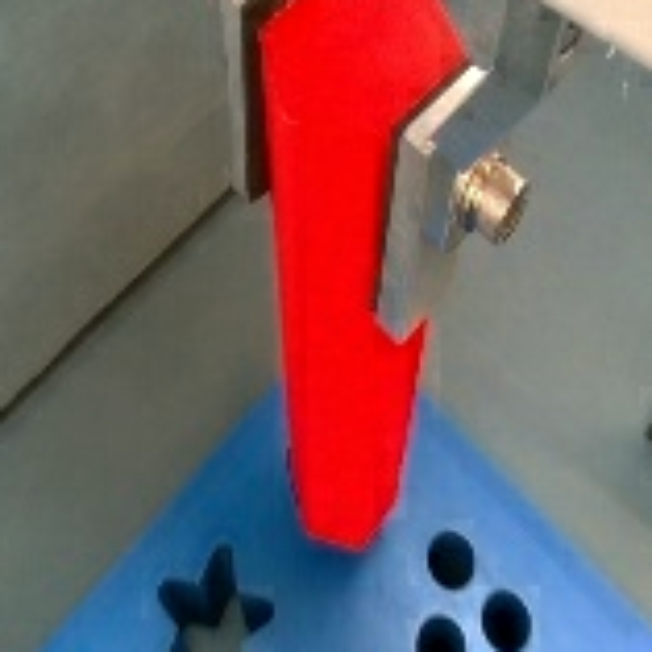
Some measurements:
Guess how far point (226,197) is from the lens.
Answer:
412mm
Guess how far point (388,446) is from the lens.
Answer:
186mm
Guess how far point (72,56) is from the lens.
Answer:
349mm
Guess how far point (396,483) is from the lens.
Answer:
217mm
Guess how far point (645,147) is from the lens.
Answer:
432mm
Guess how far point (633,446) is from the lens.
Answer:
337mm
